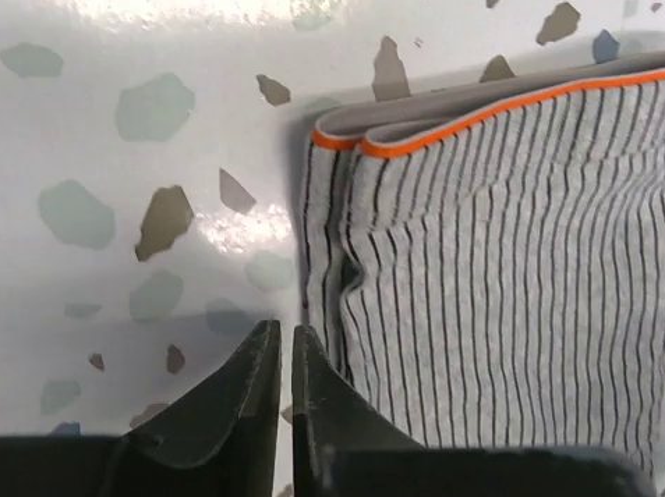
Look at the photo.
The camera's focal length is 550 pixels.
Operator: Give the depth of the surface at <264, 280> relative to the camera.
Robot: 153 mm.
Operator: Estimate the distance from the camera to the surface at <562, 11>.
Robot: 176 mm.
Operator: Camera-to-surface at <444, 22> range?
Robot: 156 mm.
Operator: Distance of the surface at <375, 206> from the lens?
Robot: 144 mm.
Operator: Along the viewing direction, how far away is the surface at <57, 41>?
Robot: 113 mm.
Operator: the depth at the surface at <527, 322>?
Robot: 199 mm.
